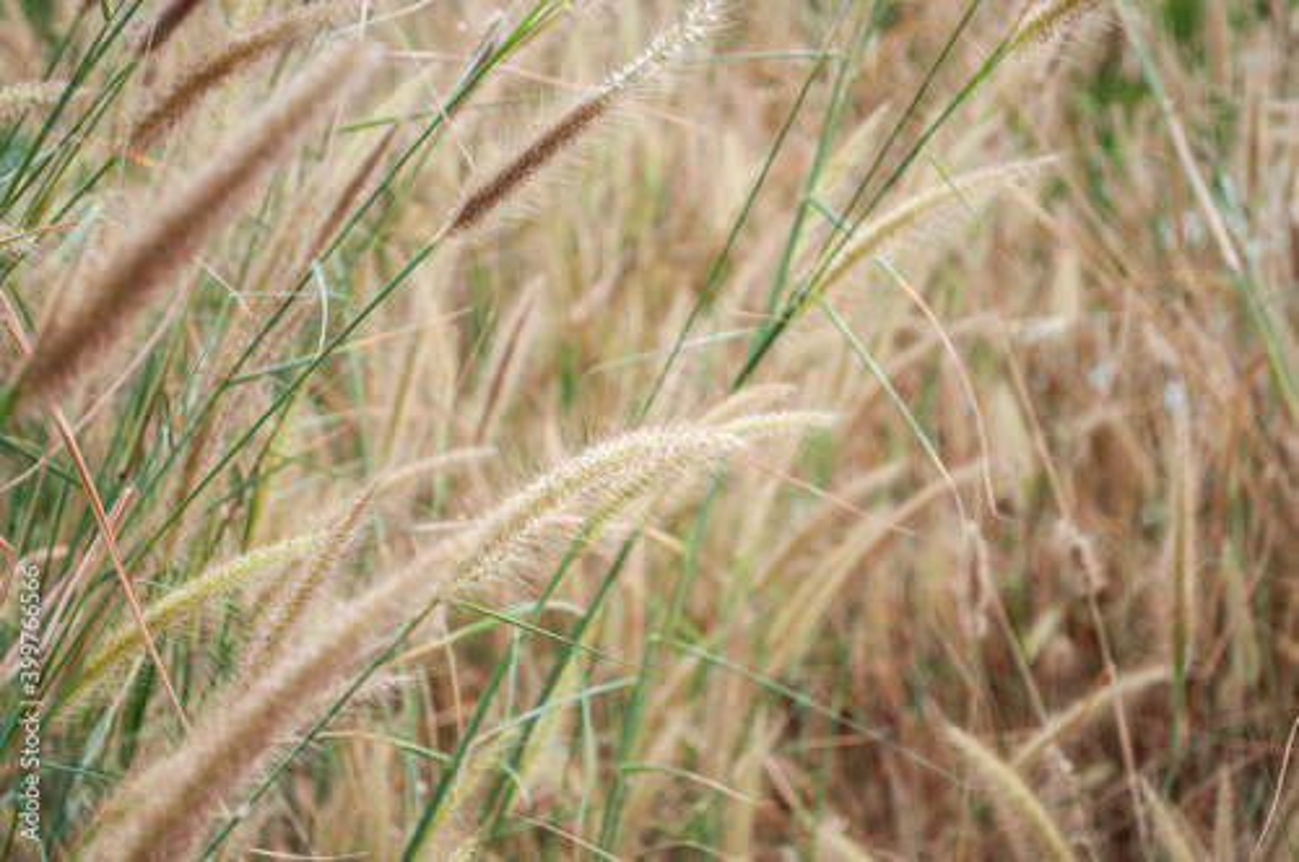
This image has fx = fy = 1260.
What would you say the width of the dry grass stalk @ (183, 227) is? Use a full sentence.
To fit around the dry grass stalk @ (183, 227), the fingers should spread 1.6 cm.
